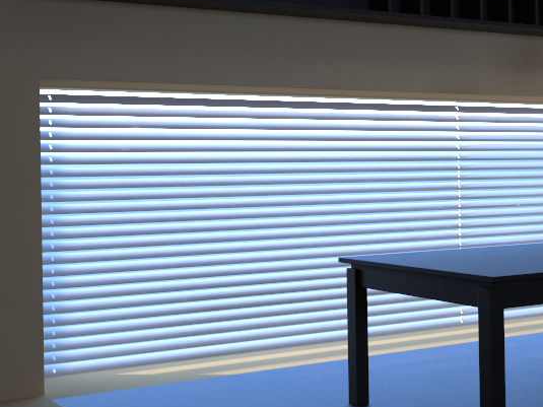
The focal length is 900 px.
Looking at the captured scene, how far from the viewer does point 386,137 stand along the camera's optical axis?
533 cm

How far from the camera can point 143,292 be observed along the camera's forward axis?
15.0 ft

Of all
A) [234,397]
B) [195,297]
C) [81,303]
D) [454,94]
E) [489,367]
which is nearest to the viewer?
[489,367]

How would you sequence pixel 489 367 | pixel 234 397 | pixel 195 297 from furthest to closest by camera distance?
pixel 195 297 → pixel 234 397 → pixel 489 367

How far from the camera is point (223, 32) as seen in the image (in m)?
4.38

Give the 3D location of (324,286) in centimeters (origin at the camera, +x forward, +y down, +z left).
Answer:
(513, 47, -30)

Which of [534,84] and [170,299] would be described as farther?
[534,84]

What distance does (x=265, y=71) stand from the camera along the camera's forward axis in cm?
451

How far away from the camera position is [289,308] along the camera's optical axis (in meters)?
5.03

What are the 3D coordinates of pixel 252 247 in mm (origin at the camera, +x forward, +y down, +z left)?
(4891, 236, 106)

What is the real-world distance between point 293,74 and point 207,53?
19.6 inches

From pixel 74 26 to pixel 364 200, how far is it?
2054mm

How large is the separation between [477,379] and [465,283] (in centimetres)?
117

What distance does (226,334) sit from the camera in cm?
485

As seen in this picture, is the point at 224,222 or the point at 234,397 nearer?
the point at 234,397

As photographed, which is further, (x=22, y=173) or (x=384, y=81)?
(x=384, y=81)

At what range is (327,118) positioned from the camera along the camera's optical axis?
16.8ft

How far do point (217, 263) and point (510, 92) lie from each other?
2038mm

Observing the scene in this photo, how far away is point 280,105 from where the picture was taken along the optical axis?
4.96 metres

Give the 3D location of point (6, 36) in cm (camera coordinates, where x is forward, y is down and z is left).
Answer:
(385, -73, 115)

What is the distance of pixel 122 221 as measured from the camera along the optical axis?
4.50 meters

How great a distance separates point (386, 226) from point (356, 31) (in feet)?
4.00

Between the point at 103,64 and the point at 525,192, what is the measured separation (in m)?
3.10
